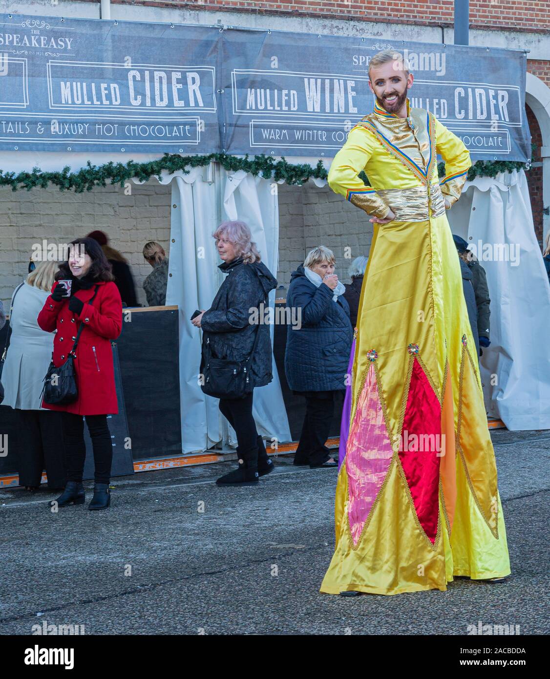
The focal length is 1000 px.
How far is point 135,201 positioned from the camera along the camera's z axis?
36.7ft

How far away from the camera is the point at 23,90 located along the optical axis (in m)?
7.16

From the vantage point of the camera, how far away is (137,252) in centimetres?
1132

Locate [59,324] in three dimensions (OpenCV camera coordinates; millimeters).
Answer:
(-1430, -99, 6613)

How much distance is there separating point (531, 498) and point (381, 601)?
2.54 metres

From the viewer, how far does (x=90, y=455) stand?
746cm

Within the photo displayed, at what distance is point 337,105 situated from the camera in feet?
27.8

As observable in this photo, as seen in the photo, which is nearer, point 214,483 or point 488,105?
point 214,483

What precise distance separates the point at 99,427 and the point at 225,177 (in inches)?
100

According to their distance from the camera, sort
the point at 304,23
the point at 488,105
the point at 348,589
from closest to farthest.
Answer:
the point at 348,589
the point at 488,105
the point at 304,23

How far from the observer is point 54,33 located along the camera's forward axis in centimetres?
727

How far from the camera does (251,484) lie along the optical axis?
24.0 feet

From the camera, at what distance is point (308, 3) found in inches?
455

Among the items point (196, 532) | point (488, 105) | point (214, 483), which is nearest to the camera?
point (196, 532)

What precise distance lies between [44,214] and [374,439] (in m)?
7.13

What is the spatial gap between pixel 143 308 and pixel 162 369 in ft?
1.68

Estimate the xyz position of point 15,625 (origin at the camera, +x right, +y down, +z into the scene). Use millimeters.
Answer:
(-1109, 1219, 4250)

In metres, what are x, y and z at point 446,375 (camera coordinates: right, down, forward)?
(0.77, 0.16, 4.48)

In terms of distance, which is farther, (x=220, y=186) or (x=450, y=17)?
(x=450, y=17)

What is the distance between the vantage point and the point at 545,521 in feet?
19.1

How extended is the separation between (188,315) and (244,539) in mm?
2797

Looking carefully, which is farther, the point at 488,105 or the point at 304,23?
the point at 304,23

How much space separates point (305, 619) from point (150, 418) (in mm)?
4011
